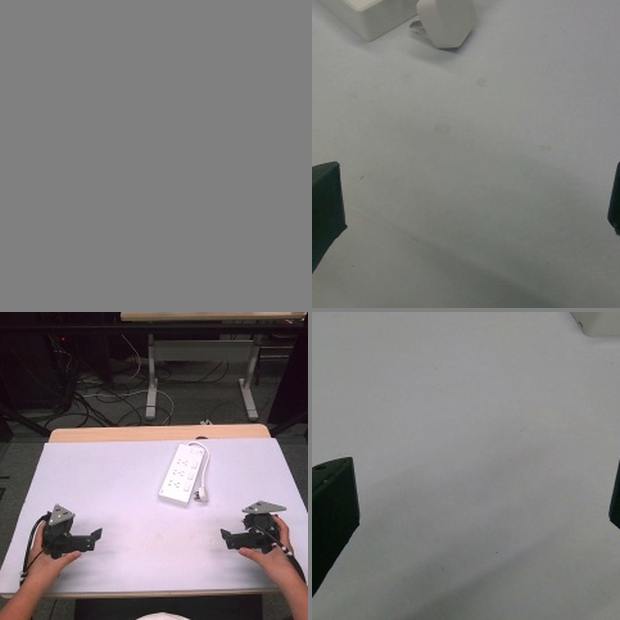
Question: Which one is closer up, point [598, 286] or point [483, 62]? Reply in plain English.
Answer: Of point [598, 286] and point [483, 62], the lower depth value goes to point [598, 286].

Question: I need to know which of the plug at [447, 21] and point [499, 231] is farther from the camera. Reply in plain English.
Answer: Of the pair the plug at [447, 21] and point [499, 231], the one farther out is the plug at [447, 21].

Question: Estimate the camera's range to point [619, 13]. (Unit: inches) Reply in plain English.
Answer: Looking through the camera, point [619, 13] is about 8.7 in away.

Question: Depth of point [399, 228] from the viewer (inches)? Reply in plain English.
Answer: Point [399, 228] is at a depth of 5.2 in.

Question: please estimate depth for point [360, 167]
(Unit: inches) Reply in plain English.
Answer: The camera sees point [360, 167] at a depth of 5.8 in.

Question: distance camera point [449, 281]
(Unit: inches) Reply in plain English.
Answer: Point [449, 281] has a depth from the camera of 4.9 in.

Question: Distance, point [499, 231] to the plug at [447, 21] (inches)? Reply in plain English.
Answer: The real-world distance between point [499, 231] and the plug at [447, 21] is approximately 5.1 in.

